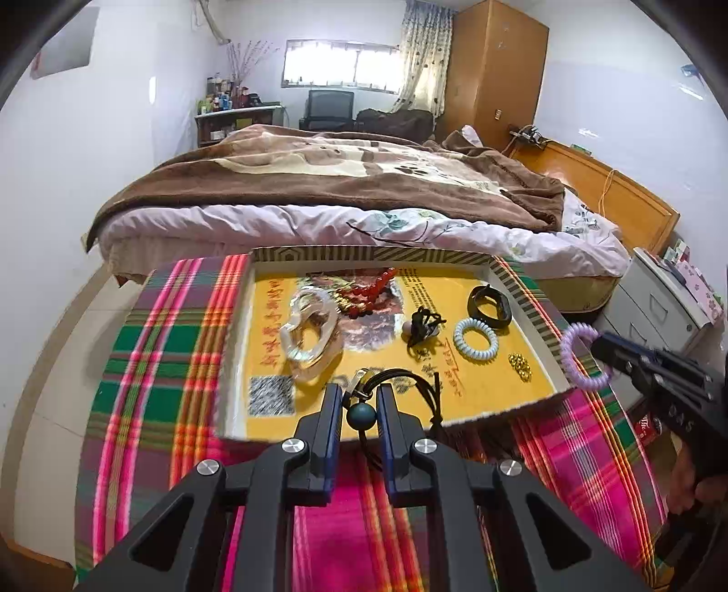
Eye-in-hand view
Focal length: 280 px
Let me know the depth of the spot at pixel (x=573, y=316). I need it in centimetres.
87.1 centimetres
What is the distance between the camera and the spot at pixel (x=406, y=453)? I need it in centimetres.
7.5 centimetres
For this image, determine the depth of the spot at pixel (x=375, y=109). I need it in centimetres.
211.5 centimetres
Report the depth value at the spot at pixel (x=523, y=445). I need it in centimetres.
20.1 centimetres
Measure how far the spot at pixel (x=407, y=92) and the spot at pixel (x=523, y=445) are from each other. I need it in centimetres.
288.3 centimetres
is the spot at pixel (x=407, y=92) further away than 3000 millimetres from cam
no
